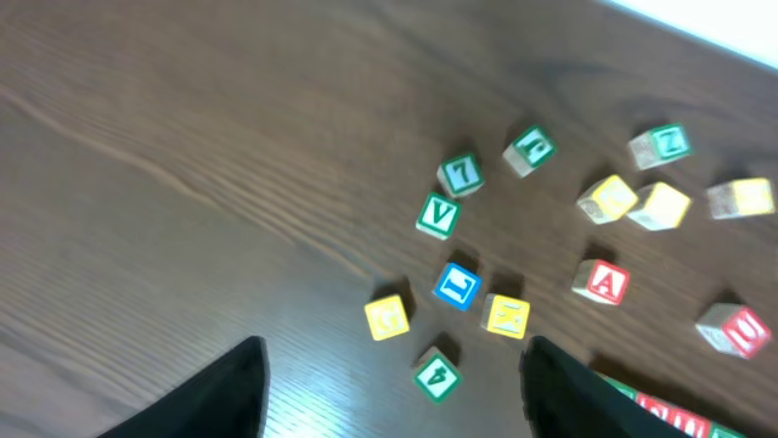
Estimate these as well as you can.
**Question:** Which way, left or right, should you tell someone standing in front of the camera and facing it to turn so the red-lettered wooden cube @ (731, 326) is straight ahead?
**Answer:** left

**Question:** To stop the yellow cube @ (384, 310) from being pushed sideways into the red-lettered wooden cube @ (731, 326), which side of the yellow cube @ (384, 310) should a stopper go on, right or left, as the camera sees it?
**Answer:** right

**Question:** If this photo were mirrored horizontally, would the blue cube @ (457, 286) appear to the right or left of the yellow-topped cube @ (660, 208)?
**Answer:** right

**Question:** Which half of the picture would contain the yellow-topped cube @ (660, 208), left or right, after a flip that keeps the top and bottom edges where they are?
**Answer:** left

